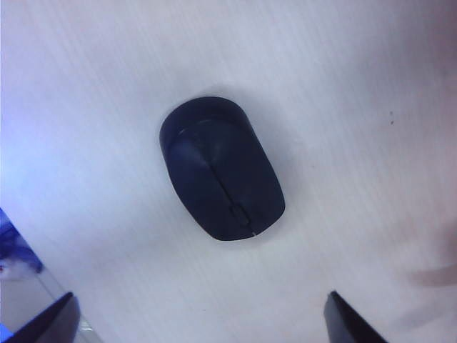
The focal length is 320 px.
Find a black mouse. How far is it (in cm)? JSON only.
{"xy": [224, 180], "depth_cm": 19.6}
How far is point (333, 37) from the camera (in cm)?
19.9
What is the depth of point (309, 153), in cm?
22.1
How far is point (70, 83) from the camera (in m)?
0.212
